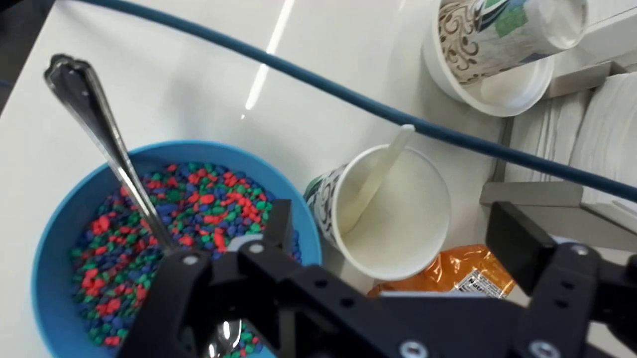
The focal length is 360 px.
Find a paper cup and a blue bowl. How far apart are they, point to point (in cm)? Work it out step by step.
Paper cup: pixel (390, 246), depth: about 25.9 cm
Blue bowl: pixel (60, 323), depth: about 21.6 cm
Gap across the image: about 20.6 cm
Depth gap = 25.9 - 21.6 = 4.3 cm
Straight-line distance = sqrt(gap across the image^2 + depth gap^2) = sqrt(20.6^2 + 4.3^2) = 21.0 cm
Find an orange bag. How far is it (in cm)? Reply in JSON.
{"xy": [465, 270], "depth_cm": 33.7}
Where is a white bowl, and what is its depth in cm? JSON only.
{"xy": [509, 91], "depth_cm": 38.6}
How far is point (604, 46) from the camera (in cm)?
43.7
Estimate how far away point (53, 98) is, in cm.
26.6
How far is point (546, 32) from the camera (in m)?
0.292
